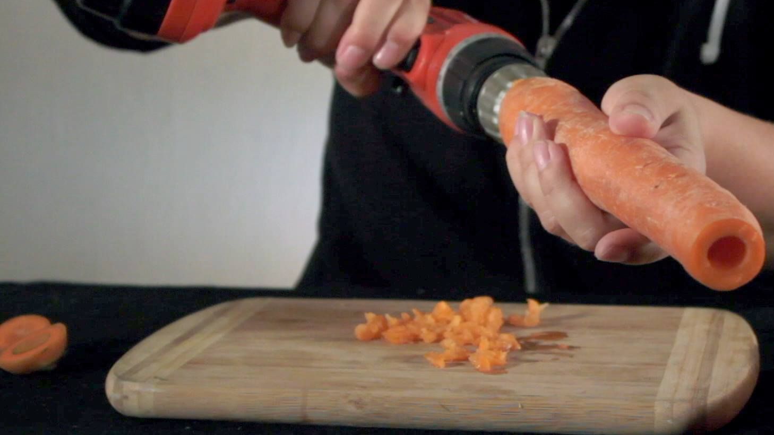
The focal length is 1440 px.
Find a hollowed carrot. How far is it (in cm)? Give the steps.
Pixel: (646, 185)
Edges: (514, 85), (758, 271)
Apparent size = √((758 - 514)² + (271 - 85)²) = 307 px
Physical size ≈ 14.8 cm
Depth = focal length × physical size / apparent size = 1440 × 14.8 / 307 = 69.4 cm
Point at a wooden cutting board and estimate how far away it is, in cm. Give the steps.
Pixel: (422, 394)
Edges: (111, 369), (753, 374)
Apparent size = √((753 - 111)² + (374 - 369)²) = 642 px
Physical size ≈ 35.3 cm
Depth = focal length × physical size / apparent size = 1440 × 35.3 / 642 = 79.2 cm
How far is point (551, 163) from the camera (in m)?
0.752
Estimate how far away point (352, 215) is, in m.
1.188
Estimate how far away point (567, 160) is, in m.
0.755
